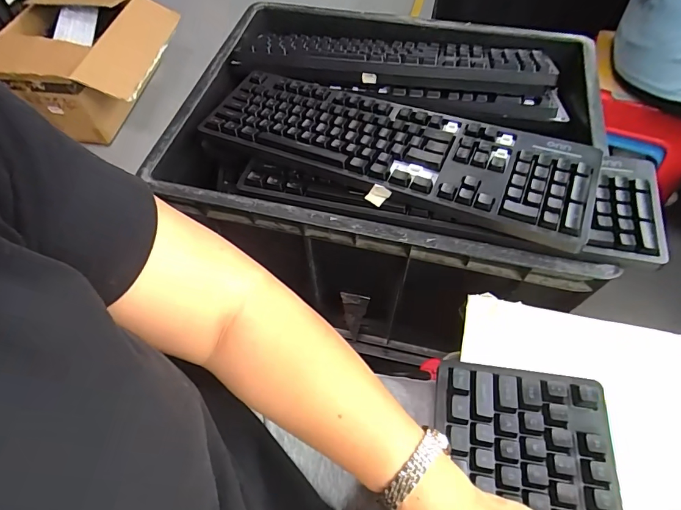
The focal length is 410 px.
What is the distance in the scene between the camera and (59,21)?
1636 mm

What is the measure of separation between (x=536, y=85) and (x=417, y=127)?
0.606ft

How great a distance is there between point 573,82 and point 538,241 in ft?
0.993

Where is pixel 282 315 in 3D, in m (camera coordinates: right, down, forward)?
(-0.040, 0.042, 0.282)

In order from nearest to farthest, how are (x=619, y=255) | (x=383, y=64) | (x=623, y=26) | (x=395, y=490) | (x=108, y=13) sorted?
(x=395, y=490) < (x=619, y=255) < (x=383, y=64) < (x=623, y=26) < (x=108, y=13)

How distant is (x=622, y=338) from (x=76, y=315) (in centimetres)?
45.6

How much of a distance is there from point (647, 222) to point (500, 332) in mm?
176

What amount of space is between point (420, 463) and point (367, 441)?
0.121 feet

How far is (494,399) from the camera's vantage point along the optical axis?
341mm

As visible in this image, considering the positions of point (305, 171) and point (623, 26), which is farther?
point (623, 26)

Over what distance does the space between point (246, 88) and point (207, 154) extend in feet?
0.333

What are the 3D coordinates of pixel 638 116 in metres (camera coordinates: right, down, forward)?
(0.659, -0.305, 0.904)

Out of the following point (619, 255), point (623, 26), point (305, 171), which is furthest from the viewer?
point (623, 26)

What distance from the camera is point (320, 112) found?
0.500 meters

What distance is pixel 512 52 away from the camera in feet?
1.979

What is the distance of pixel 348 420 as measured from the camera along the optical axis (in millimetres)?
274

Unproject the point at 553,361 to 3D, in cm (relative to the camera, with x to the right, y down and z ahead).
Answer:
(21.6, 10.8, 41.5)

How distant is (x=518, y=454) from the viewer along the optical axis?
317 mm

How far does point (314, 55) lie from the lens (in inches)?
23.23

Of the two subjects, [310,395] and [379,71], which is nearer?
[310,395]

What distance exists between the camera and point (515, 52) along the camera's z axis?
1.953 feet

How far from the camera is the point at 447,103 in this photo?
0.565 meters

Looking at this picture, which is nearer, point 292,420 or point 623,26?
point 292,420
